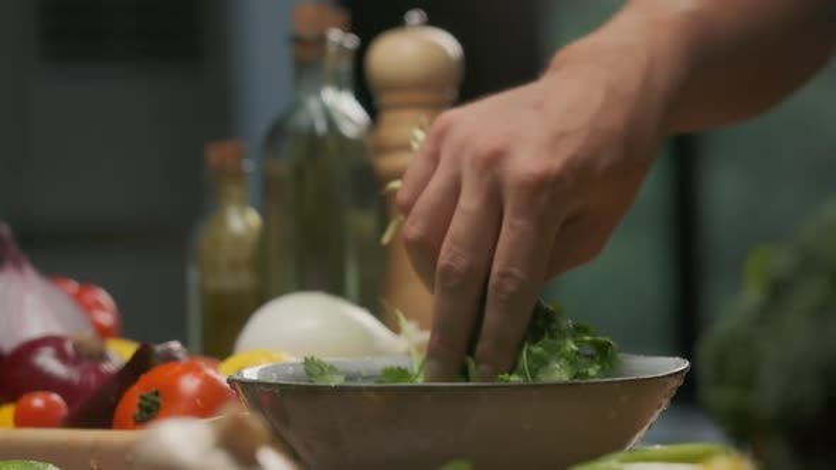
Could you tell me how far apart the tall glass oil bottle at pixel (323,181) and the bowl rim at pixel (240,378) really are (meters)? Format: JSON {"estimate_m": 0.55}
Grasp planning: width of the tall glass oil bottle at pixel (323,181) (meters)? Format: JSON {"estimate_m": 0.08}
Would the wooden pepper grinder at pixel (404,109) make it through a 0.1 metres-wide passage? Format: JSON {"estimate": true}
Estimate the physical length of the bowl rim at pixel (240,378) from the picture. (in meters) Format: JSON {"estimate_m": 0.21}
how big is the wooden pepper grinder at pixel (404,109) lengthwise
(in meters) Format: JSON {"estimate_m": 0.21}
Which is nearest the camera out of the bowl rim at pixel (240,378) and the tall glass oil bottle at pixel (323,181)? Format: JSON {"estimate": "bowl rim"}
